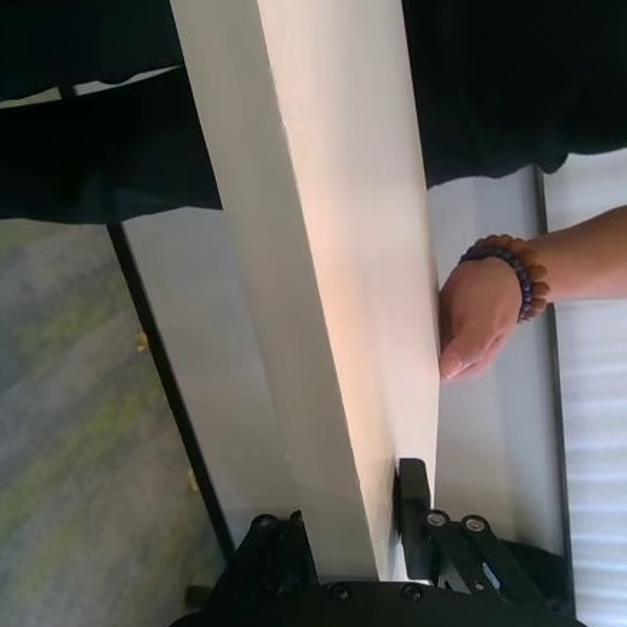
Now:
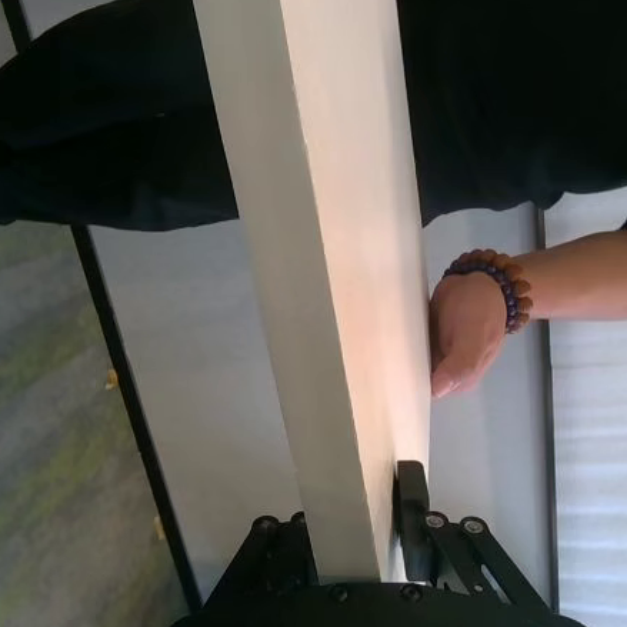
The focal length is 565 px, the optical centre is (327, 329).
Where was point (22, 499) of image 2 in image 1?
[70, 447]
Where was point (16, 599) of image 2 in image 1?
[72, 536]
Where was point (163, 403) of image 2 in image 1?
[191, 362]
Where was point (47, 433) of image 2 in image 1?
[88, 389]
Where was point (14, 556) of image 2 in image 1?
[68, 498]
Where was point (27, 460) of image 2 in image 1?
[73, 413]
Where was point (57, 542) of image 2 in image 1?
[103, 487]
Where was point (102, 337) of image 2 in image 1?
[131, 302]
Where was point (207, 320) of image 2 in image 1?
[228, 281]
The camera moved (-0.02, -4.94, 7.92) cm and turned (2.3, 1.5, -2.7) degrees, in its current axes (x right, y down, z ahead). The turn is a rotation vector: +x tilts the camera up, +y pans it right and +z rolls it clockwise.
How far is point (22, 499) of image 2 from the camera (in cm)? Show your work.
Match in image 1: (70, 447)
Lens distortion: small
Without the rotation = (70, 447) rotated by (-2.3, -1.5, 2.7) degrees = (44, 460)
Parallax in y = 460 - 499 = -39 px
Pixels from centre = 460 - 329 = 131 px
Depth = (focal length * move down - pixels from centre * move ahead) / parallax = (565 * (-4.94) - 131 * 7.92) / (-39) = (-2791.1 - 1037.52) / (-39) = -3828.62 / (-39) = 98.2 cm
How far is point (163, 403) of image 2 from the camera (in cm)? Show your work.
Match in image 1: (191, 362)
Lens distortion: small
Without the rotation = (191, 362) rotated by (-2.3, -1.5, 2.7) degrees = (173, 378)
Parallax in y = 378 - 403 = -25 px
Pixels from centre = 378 - 329 = 49 px
Depth = (focal length * move down - pixels from centre * move ahead) / parallax = (565 * (-4.94) - 49 * 7.92) / (-25) = (-2791.1 - 388.08) / (-25) = -3179.18 / (-25) = 127.2 cm
